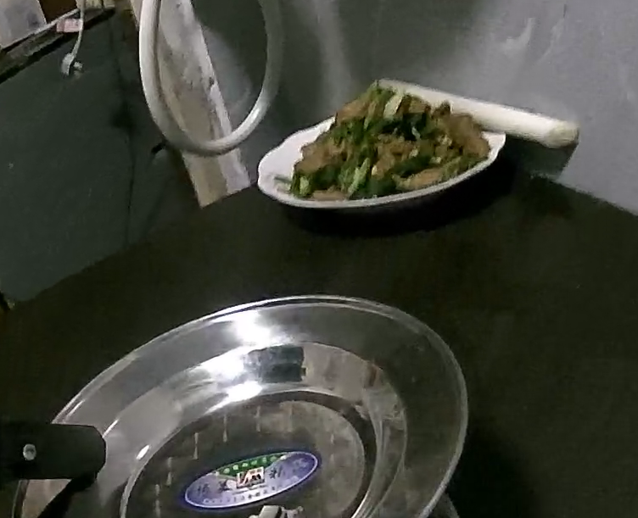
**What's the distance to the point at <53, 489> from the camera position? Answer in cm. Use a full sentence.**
The point at <53, 489> lies at roughly 18.9 centimeters from the camera.

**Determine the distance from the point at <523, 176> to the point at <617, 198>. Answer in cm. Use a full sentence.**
A string stretched from the point at <523, 176> to the point at <617, 198> would measure 8.6 centimeters.

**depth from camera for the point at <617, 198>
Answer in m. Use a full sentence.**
The range from the camera to the point at <617, 198> is 0.427 meters.

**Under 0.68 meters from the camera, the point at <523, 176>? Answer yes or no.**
yes

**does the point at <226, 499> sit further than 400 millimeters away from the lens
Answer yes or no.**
no

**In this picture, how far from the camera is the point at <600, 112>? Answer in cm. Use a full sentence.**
The distance between the lens and the point at <600, 112> is 40.9 centimeters.

